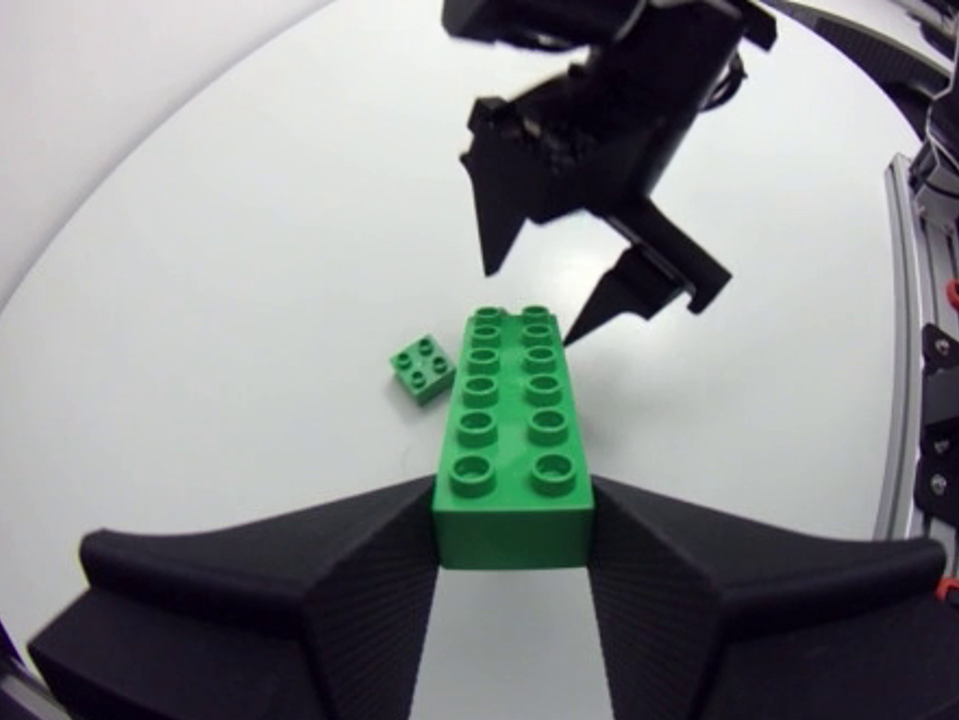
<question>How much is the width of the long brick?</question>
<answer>The long brick: about 31mm.</answer>
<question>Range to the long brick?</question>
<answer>I'd say 122mm.</answer>
